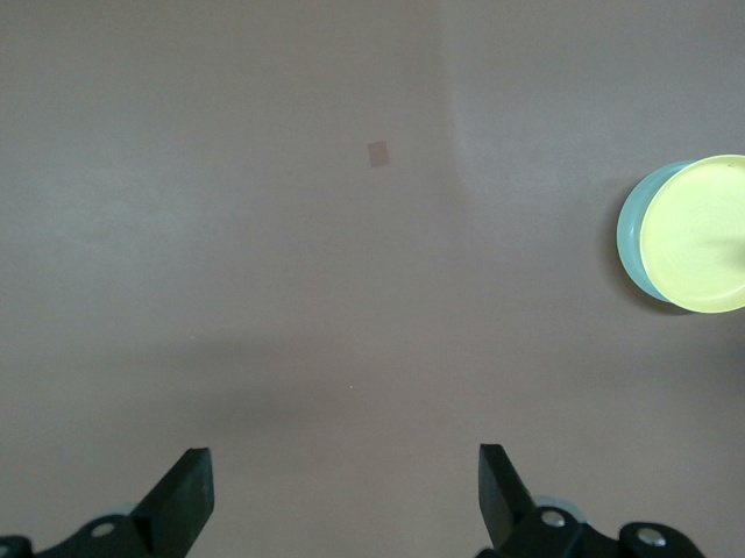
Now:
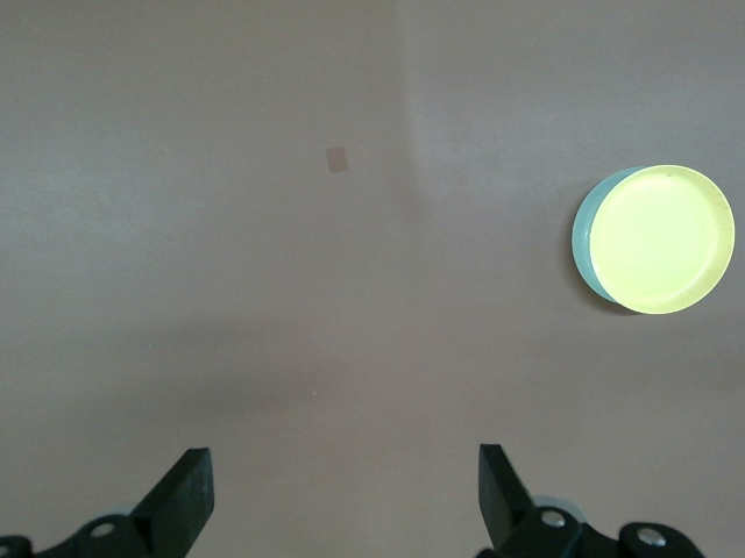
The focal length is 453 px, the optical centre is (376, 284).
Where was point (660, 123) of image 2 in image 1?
[713, 115]
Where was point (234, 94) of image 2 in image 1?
[278, 92]
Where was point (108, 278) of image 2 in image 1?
[153, 271]
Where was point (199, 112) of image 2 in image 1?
[244, 109]
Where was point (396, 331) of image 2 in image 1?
[435, 328]
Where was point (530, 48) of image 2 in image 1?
[574, 41]
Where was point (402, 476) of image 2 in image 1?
[439, 478]
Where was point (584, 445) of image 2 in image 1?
[633, 453]
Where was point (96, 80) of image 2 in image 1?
[148, 81]
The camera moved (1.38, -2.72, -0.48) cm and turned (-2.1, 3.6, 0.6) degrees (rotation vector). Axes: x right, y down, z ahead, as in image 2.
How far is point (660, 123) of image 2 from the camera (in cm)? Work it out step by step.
Same point in image 1: (713, 115)
Lens distortion: small
With the camera's turn undone = (713, 115) rotated by (2.1, -3.6, -0.6) degrees = (673, 100)
Parallax in y = 100 - 123 = -23 px
Pixels from centre = 100 - 284 = -184 px
Depth = (focal length * move down - pixels from centre * move ahead) / parallax = (453 * (-2.72) - (-184) * (-0.48)) / (-23) = (-1232.16 - 88.32) / (-23) = -1320.48 / (-23) = 57.4 cm
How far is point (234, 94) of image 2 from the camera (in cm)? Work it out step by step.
Same point in image 1: (278, 92)
Lens distortion: small
With the camera's turn undone = (278, 92) rotated by (2.1, -3.6, -0.6) degrees = (244, 70)
Parallax in y = 70 - 94 = -24 px
Pixels from centre = 70 - 284 = -214 px
Depth = (focal length * move down - pixels from centre * move ahead) / parallax = (453 * (-2.72) - (-214) * (-0.48)) / (-24) = (-1232.16 - 102.72) / (-24) = -1334.88 / (-24) = 55.6 cm
